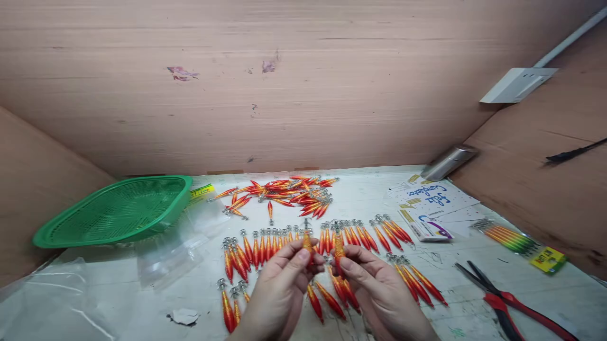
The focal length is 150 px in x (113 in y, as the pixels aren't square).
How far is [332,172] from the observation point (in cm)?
58.9

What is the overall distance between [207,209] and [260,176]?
0.722 feet

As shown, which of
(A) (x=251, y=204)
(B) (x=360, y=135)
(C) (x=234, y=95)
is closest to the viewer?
(C) (x=234, y=95)

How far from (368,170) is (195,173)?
66.2 centimetres

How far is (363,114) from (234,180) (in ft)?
1.68

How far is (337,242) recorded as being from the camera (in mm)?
204

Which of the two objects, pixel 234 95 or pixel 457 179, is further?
pixel 457 179

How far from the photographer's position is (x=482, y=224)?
1.383 feet

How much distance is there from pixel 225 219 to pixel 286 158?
1.006ft

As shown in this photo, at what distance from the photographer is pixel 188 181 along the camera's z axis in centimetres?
48.1

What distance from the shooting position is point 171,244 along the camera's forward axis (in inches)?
15.12

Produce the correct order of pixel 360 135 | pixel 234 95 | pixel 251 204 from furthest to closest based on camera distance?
1. pixel 251 204
2. pixel 360 135
3. pixel 234 95

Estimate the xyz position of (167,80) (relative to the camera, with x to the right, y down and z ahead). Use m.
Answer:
(-0.257, -0.236, 0.291)

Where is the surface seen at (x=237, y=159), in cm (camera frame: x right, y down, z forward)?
(-19.9, -5.0, 48.8)

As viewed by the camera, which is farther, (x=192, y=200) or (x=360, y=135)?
(x=192, y=200)

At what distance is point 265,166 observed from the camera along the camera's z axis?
518 mm

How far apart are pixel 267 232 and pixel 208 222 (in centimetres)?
18.4

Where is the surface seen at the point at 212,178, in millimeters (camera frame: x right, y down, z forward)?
(-325, 35, 563)

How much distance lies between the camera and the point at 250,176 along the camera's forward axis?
0.56m

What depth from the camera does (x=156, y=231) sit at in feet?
1.28

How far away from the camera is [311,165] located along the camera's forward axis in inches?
20.81

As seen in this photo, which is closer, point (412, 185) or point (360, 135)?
point (360, 135)

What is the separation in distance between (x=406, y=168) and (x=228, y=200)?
72.1 cm
